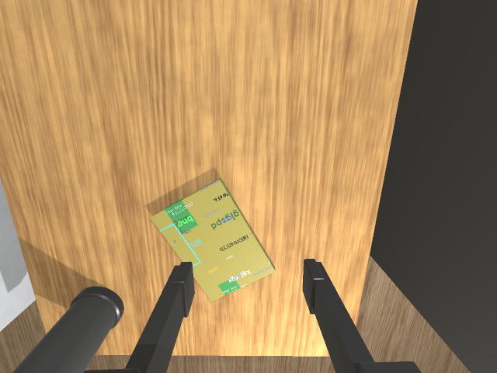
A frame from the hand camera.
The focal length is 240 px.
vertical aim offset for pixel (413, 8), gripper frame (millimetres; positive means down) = -236
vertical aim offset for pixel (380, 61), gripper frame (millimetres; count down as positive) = -173
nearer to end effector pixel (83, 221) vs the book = book
